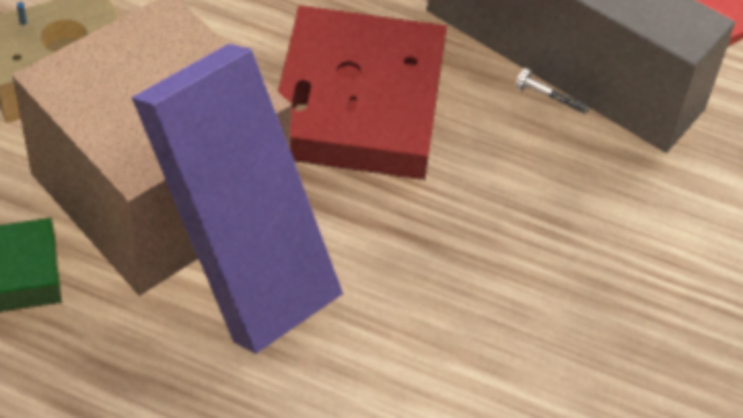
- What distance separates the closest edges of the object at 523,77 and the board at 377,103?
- approx. 0.038 m
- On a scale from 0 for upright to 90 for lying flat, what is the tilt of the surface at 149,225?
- approx. 0°
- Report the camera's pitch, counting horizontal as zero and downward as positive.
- approx. 53°
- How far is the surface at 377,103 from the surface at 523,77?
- approx. 0.079 m
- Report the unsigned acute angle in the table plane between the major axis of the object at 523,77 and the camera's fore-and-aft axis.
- approx. 62°
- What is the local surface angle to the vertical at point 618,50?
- approx. 0°
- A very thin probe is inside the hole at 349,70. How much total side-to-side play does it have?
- approx. 0.012 m
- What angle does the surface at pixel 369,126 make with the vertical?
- approx. 90°
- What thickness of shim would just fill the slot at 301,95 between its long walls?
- approx. 0.008 m
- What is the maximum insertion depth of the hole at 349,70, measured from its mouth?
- approx. 0.004 m
